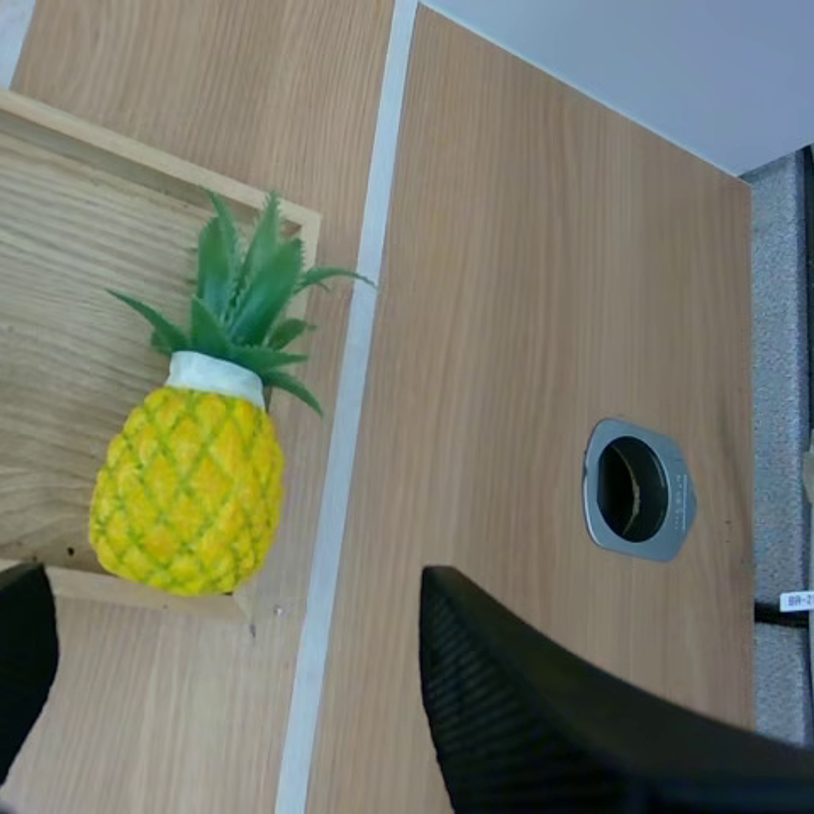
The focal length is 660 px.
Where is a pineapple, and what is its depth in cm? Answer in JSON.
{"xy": [183, 516], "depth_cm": 18.2}
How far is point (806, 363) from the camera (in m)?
0.379
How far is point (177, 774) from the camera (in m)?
0.234
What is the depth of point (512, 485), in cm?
31.5
